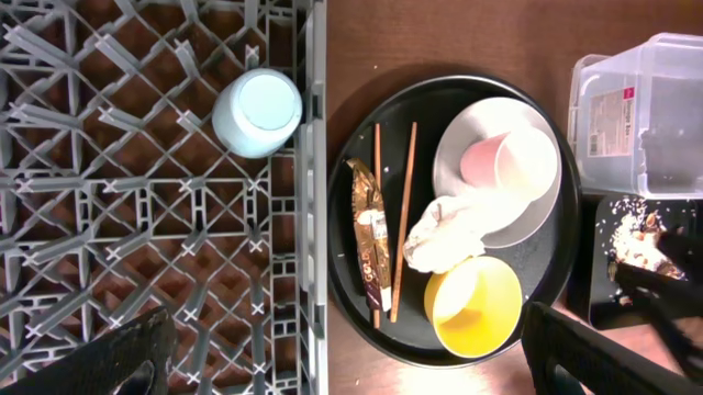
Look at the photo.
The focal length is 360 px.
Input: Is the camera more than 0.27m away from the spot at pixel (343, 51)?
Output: yes
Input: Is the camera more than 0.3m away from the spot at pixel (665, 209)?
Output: yes
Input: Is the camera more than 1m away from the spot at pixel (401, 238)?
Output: no
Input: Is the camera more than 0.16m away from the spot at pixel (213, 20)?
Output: yes
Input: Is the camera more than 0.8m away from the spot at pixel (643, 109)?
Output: no
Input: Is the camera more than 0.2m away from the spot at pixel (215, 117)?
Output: yes
